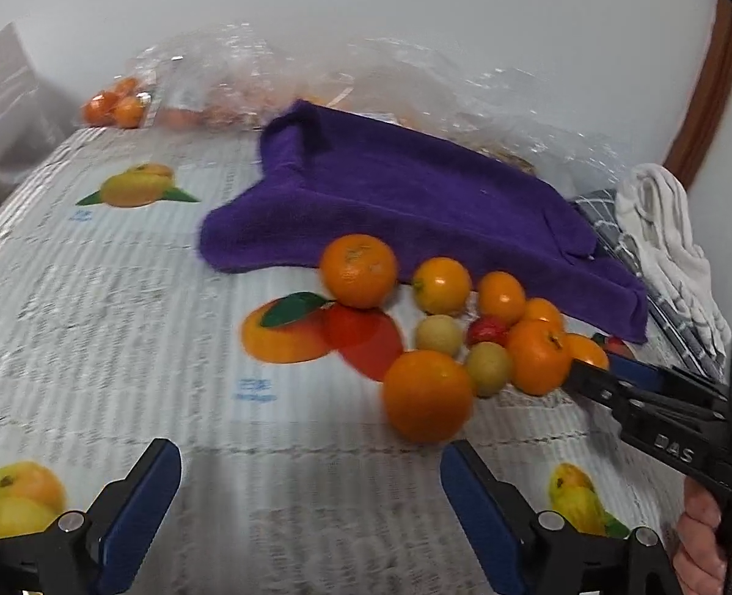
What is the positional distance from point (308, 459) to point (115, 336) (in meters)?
0.102

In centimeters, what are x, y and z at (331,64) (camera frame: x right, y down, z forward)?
(-2.9, -27.3, 37.6)

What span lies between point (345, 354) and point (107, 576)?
13.9 centimetres

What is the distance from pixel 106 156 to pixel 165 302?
194 mm

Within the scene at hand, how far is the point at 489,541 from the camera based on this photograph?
7.1cm

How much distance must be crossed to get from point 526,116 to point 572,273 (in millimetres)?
282

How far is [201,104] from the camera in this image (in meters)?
0.301

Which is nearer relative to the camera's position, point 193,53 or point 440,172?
point 193,53

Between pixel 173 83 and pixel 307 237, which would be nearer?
pixel 307 237

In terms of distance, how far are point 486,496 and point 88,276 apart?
0.660ft

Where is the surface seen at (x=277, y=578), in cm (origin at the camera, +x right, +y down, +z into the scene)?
(-2.6, 9.0, 9.4)

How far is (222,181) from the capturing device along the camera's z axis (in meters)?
0.259

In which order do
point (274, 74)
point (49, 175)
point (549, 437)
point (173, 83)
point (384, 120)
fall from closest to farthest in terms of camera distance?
point (549, 437) < point (49, 175) < point (173, 83) < point (274, 74) < point (384, 120)

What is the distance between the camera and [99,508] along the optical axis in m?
0.058

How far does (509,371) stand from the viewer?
0.588 ft

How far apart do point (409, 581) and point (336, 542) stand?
0.031m

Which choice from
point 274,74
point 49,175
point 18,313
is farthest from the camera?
point 274,74

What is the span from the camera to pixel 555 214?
40.8 centimetres

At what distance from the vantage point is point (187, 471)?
0.112 meters

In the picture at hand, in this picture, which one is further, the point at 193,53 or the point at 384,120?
the point at 384,120

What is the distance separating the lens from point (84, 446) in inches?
3.98

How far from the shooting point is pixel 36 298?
5.37 inches

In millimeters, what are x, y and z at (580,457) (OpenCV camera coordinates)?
(126, 85, 176)
